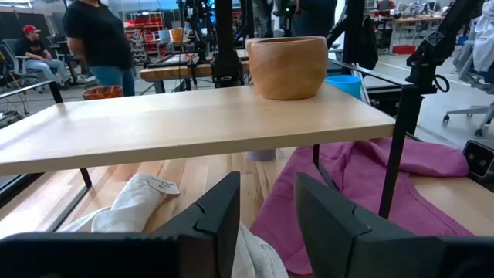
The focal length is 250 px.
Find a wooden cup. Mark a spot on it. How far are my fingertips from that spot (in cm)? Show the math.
Where the fingertips would meet: pixel (271, 185), depth ≈ 11.0 cm
Wooden cup: pixel (287, 66), depth ≈ 27.0 cm
Ahead = object depth − fingertip depth = 27.0 − 11.0 = 16.0 cm
Right of the fingertips ≈ 3.2 cm
Down from the fingertips ≈ -10.0 cm
Distance = √(ahead² + right² + down²) = √(16.0² + 3.2² + (-10.0)²) = 19.1 cm
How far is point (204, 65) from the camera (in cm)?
177.9
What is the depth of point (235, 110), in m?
0.280
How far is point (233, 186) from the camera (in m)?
0.088
